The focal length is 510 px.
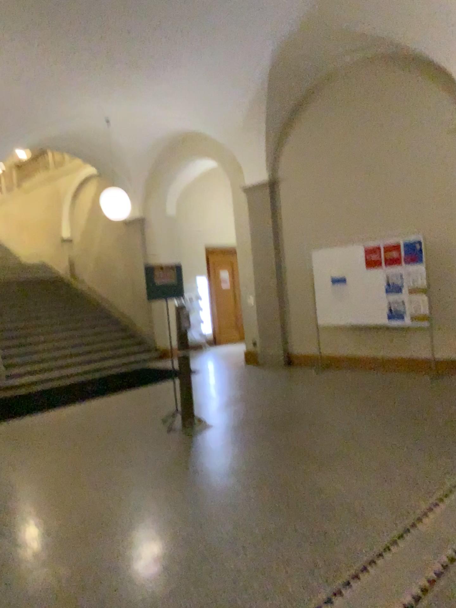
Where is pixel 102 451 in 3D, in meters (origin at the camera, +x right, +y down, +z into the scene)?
(-1.16, 1.43, 4.72)

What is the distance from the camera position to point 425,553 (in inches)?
104

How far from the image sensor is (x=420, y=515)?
304cm

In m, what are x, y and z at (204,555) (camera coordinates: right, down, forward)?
(-0.12, 1.41, 2.76)

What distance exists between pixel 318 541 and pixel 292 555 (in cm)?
20

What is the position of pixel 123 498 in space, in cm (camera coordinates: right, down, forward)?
(-74, 143, 361)

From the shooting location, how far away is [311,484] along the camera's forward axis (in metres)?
3.60

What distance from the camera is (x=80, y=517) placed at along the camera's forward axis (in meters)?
3.35

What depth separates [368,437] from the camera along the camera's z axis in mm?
4477

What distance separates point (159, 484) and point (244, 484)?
66 centimetres

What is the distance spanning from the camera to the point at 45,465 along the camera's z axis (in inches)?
174

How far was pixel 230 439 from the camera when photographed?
4770 millimetres

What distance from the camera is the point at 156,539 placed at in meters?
2.99

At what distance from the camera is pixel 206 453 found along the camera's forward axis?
4.43 metres
